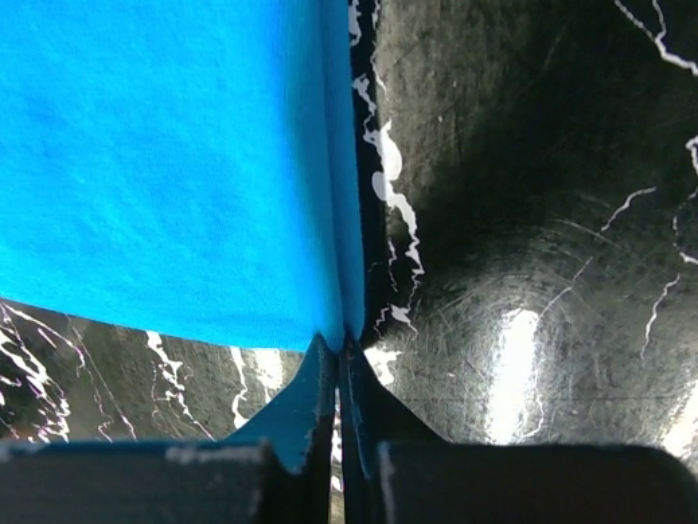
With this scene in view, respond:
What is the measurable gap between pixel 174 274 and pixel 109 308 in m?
0.036

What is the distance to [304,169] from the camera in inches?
4.45

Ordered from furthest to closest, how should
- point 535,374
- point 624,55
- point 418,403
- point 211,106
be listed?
1. point 418,403
2. point 535,374
3. point 211,106
4. point 624,55

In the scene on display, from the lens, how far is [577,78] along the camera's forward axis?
0.291 ft

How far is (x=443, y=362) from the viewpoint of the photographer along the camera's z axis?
0.466ft

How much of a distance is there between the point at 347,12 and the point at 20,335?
0.697 ft

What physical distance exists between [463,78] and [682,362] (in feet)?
0.258

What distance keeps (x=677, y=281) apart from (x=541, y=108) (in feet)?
0.148

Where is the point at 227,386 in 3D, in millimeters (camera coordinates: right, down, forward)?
(-44, 46, 191)

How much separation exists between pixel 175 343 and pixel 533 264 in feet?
0.419

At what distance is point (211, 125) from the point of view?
4.47 inches

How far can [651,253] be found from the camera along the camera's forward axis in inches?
4.03

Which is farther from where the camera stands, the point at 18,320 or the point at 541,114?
the point at 18,320

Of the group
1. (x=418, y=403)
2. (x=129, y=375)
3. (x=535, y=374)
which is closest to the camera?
(x=535, y=374)

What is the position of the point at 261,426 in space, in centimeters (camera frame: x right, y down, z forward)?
(-1.4, 2.7, 8.5)

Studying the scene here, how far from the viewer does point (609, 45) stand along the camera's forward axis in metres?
0.084

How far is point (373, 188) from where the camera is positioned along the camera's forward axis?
0.117 m

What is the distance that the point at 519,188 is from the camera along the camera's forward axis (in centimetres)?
10.4

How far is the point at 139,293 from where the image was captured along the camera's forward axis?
0.156 meters

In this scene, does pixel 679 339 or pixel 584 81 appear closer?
pixel 584 81

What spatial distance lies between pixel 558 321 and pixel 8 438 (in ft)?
1.191

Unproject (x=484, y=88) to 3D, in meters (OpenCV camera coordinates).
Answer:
(0.024, -0.031, 0.095)

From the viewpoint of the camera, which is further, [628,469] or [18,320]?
[18,320]
